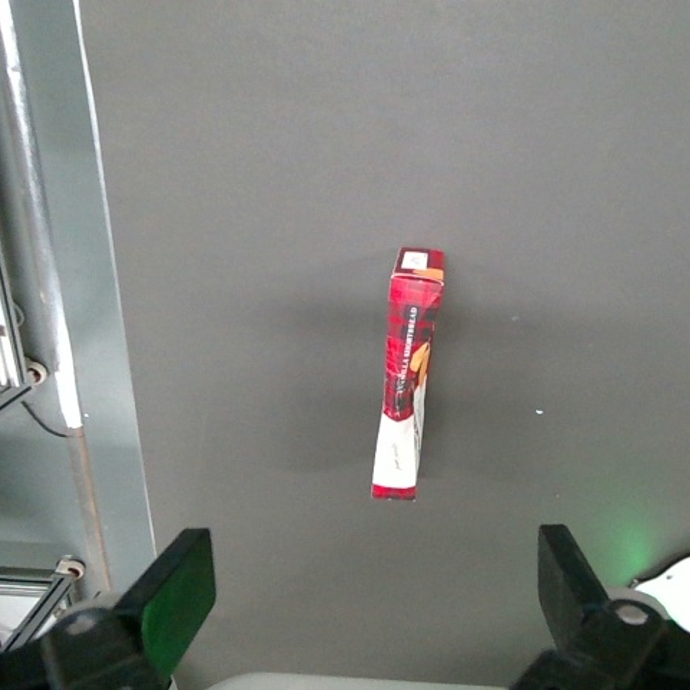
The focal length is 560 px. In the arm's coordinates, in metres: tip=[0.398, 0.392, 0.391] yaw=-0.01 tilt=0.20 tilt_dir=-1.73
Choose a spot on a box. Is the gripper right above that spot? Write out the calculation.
Box: at (416, 286)
Spot straight below the gripper: (405, 285)
Offset right in the image ≈ 0.008 m
Offset up in the image ≈ 0.000 m
Image right, in the arm's axes = (cos(yaw), sin(yaw)) = (cos(-0.01), sin(-0.01)) = (1.000, -0.010)
Image up, in the arm's axes = (-sin(yaw), cos(yaw)) = (0.010, 1.000)
Move = offset right × image right + offset up × image up = 0.008 × (1.000, -0.010) + 0.000 × (0.010, 1.000) = (0.008, 0.000) m
Goal = tip + move = (0.398, 0.392) + (0.008, 0.000) = (0.406, 0.392) m
Distance to move = √(0.008² + 0.000²) = 0.008 m
Lined up (within 0.02 m)? 0.008 < 0.02, so yes
